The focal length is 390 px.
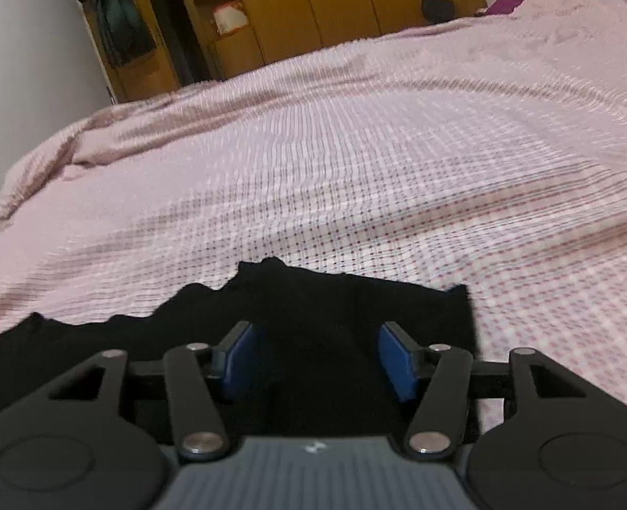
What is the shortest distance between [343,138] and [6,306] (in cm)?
44.9

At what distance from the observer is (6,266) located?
18.86 inches

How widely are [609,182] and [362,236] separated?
0.18m

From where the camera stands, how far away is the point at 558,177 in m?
0.23

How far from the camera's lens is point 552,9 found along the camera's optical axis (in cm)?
79.4

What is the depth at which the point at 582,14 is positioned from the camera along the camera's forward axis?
2.198 ft

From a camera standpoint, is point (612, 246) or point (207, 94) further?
point (207, 94)

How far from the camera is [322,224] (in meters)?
0.28

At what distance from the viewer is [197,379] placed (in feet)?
0.26

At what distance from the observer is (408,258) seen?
0.23 meters

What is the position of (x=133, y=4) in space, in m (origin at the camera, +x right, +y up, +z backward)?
(-1.322, 1.803, -2.176)

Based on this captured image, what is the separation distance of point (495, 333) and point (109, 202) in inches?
21.95

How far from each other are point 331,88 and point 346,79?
2.41 inches

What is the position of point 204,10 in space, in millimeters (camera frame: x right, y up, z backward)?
(-851, 1880, -2489)

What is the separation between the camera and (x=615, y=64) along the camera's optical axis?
423mm

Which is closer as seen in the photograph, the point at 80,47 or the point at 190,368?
the point at 190,368

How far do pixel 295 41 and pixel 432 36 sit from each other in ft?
5.52

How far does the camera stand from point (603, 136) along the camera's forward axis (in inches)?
10.21

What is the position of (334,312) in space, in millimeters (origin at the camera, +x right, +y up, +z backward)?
(10, -27, -184)

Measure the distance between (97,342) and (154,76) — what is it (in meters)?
2.96

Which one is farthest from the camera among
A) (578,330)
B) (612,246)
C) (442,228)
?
(442,228)

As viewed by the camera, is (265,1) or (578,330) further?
(265,1)

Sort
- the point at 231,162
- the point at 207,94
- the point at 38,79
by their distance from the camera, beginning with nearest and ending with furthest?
the point at 231,162 → the point at 207,94 → the point at 38,79
